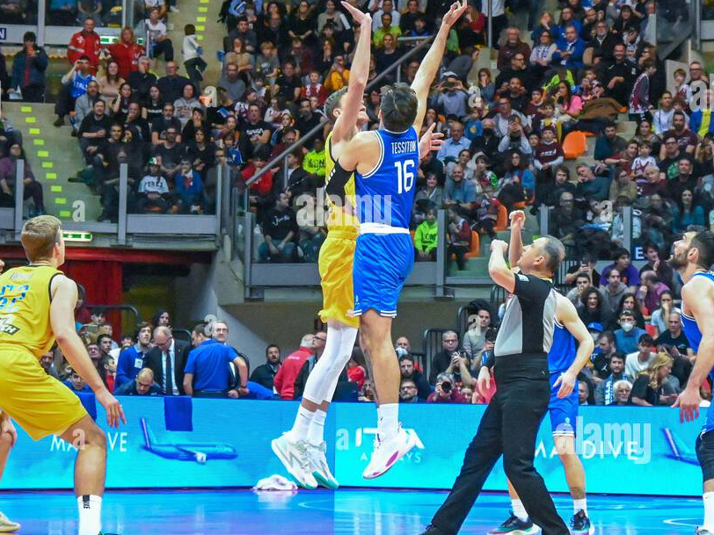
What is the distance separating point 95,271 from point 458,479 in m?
14.6

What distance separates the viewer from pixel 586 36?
25.2 m

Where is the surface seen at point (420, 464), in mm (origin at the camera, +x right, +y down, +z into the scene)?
(809, 2502, 18893)

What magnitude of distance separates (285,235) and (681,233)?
5.95 meters

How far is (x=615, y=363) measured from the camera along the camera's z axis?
18652 millimetres

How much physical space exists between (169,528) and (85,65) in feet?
46.2

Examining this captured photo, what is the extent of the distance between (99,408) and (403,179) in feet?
30.2

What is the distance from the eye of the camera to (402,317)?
23297mm

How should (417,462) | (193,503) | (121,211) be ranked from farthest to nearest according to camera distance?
(121,211)
(417,462)
(193,503)

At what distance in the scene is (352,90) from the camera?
974 cm

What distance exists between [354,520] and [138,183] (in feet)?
35.5

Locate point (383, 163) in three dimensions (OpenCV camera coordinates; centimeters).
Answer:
(18, -71, 1013)

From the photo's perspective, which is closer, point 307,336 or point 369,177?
point 369,177

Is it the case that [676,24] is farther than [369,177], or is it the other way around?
[676,24]

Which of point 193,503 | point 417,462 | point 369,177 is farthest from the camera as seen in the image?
point 417,462

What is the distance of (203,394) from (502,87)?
8477 millimetres

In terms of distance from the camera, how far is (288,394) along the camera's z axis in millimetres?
19854

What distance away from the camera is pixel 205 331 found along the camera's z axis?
19.9m

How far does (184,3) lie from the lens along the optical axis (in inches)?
1116

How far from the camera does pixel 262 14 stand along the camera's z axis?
26646 millimetres

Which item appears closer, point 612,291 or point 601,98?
point 612,291

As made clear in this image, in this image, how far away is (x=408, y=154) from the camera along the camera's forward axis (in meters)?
10.3

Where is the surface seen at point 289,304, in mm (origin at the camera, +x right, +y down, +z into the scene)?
(-1075, 590, 23717)
